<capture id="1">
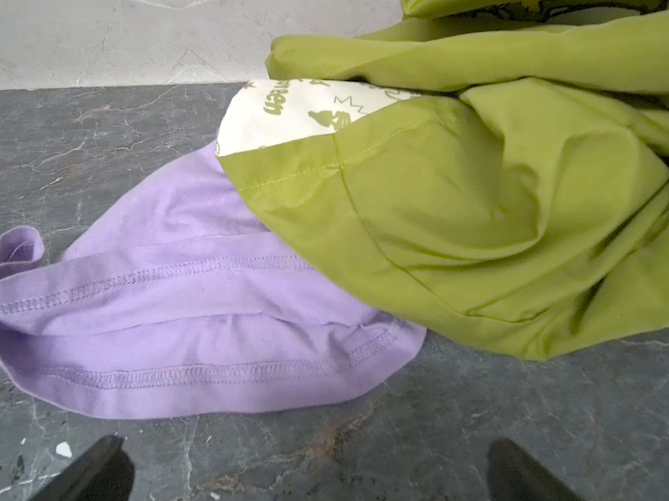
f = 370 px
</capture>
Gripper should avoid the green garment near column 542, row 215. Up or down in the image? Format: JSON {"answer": "down"}
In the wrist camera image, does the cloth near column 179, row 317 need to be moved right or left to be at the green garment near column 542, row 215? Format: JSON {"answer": "right"}
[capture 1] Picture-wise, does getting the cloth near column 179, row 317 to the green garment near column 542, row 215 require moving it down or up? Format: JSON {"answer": "up"}
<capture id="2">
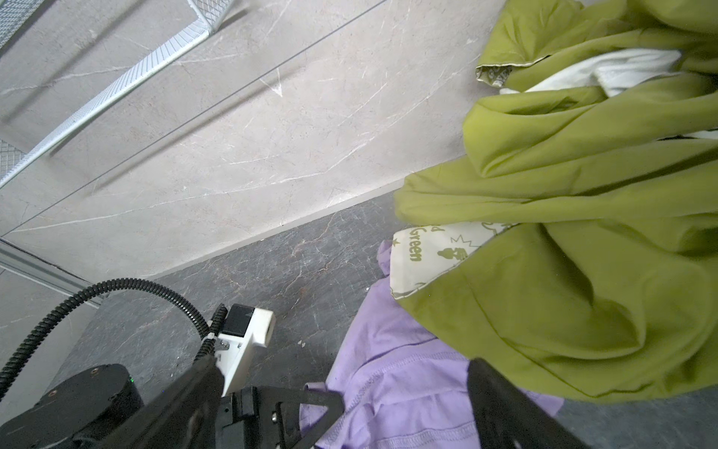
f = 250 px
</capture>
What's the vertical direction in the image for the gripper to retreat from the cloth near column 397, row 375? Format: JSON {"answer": "up"}
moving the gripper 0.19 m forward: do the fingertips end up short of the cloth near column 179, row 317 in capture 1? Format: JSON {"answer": false}
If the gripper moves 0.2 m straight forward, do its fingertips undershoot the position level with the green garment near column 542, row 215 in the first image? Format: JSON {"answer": false}
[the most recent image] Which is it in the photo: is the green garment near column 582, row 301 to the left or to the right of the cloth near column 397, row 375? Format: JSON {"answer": "right"}
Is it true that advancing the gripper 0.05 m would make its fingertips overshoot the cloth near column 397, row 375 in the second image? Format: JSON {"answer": false}
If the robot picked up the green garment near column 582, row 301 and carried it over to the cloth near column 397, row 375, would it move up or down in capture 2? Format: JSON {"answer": "down"}
